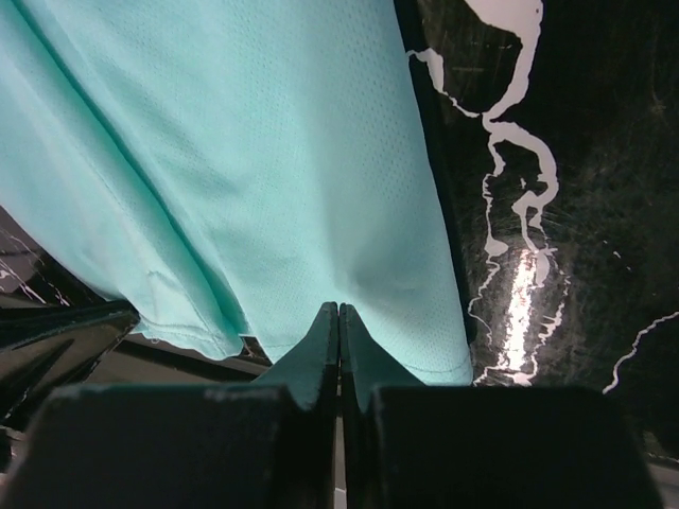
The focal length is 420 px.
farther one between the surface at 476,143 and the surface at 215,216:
the surface at 215,216
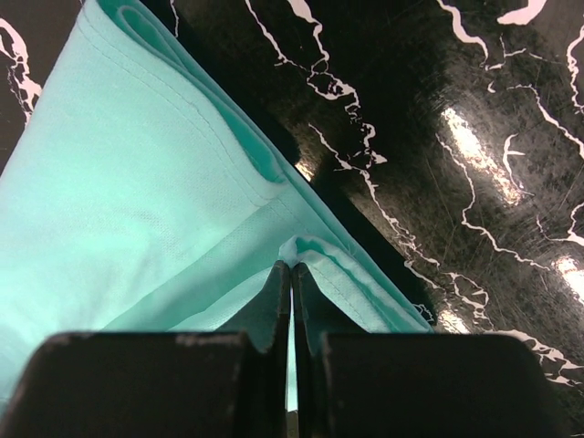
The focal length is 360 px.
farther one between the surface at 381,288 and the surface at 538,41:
the surface at 381,288
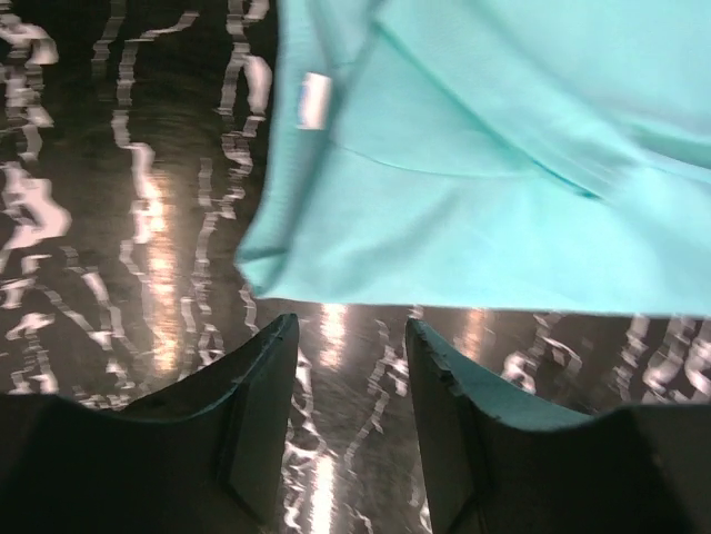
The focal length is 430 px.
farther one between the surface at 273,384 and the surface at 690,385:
the surface at 690,385
